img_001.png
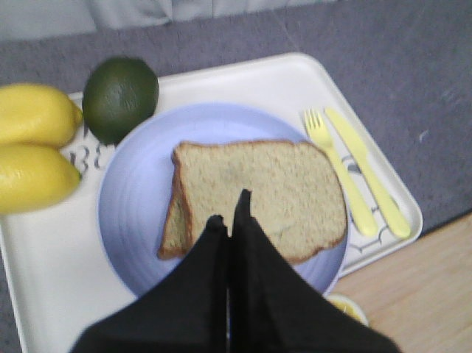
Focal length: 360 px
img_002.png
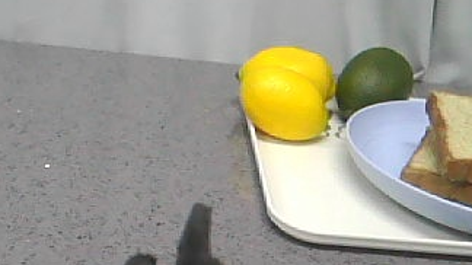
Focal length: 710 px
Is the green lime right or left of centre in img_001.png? left
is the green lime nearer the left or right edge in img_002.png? right
